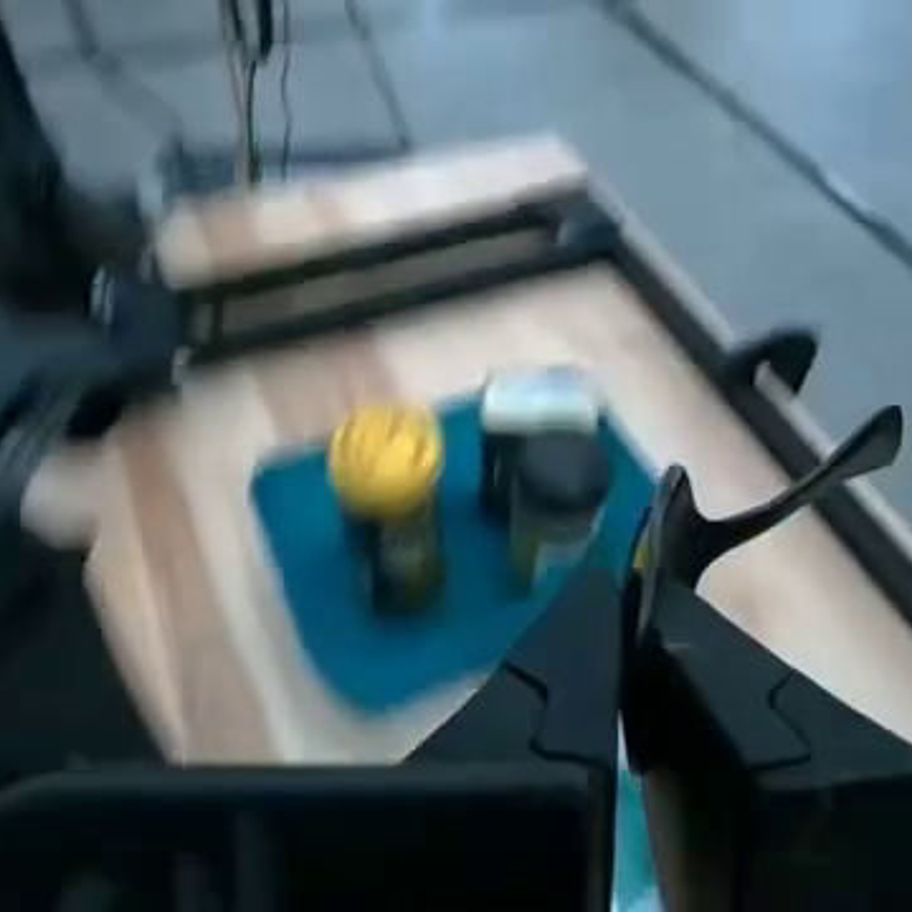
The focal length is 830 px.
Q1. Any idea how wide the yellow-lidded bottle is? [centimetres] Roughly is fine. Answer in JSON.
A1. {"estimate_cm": 4}

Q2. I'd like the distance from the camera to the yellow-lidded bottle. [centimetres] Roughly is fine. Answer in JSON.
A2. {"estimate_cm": 35}

